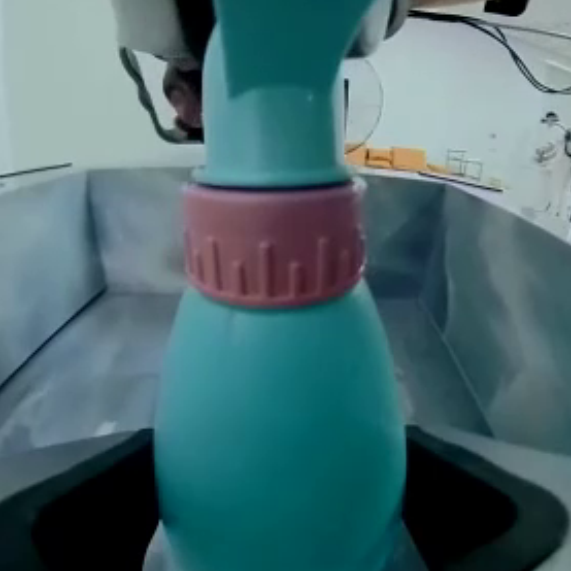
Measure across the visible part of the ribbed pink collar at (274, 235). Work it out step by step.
Real size: about 1.9 cm
Endpoints: (273, 190), (276, 308)
Apparent size = sqrt((276 - 273)^2 + (308 - 190)^2) = 118 px
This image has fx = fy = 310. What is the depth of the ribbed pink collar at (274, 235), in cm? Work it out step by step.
Depth = focal length * real size / apparent size = 310 * 1.9 / 118 = 5.0 cm
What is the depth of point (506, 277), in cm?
17.5
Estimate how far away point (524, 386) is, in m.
0.148
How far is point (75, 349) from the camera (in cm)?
22.8
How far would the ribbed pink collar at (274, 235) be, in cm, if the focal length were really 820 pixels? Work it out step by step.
Depth = focal length * real size / apparent size = 820 * 1.9 / 118 = 13.2 cm
